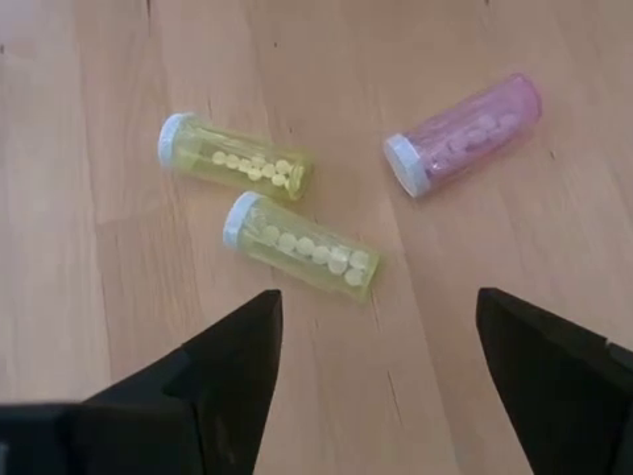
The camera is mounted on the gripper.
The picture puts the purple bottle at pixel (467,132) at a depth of 0.162 m.
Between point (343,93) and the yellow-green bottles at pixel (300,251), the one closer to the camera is the yellow-green bottles at pixel (300,251).
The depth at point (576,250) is 0.166 m.
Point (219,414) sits 0.064 m from the camera.
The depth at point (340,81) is 0.202 m.
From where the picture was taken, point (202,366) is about 0.067 m away.
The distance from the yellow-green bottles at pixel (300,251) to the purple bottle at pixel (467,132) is 0.081 m.
